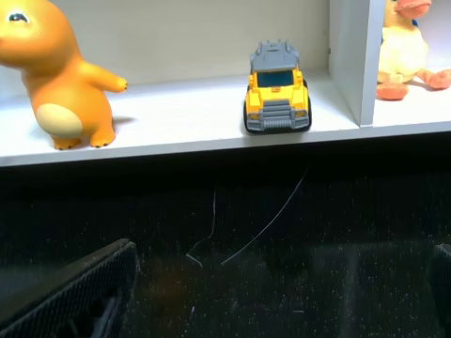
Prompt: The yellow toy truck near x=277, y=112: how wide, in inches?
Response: I'd say 2.3 in.

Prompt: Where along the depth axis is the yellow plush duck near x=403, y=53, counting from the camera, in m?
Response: I'd estimate 0.342 m.

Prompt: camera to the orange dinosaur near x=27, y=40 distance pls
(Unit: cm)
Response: The camera is 25.0 cm from the orange dinosaur near x=27, y=40.

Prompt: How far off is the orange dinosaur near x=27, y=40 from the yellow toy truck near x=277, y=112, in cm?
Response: Roughly 21.7 cm.

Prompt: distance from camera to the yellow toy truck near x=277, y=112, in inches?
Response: That's 11.1 in.

